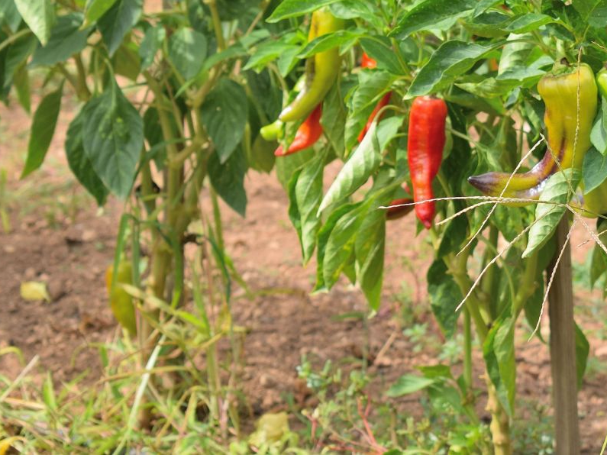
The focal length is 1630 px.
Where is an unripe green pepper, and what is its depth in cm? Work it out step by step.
Location: (559, 135)
Edges: (507, 203), (592, 70)
Size in pixels = sqrt((592 - 507)^2 + (203 - 70)^2) = 158 px
Actual size: about 12.9 cm
Distance = focal length * actual size / size in pixels = 1630 * 12.9 / 158 = 133.1 cm
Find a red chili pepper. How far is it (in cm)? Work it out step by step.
Location: (425, 151)
Edges: (424, 227), (427, 97)
Size in pixels = sqrt((427 - 424)^2 + (227 - 97)^2) = 130 px
Actual size: about 11.3 cm
Distance = focal length * actual size / size in pixels = 1630 * 11.3 / 130 = 141.7 cm
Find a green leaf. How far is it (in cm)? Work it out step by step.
Location: (113, 140)
Edges: (107, 88), (121, 197)
Size in pixels = sqrt((121 - 107)^2 + (197 - 88)^2) = 110 px
Actual size: about 11.6 cm
Distance = focal length * actual size / size in pixels = 1630 * 11.6 / 110 = 171.9 cm
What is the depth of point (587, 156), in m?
1.348
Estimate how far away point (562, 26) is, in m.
1.341
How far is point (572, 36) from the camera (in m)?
1.343
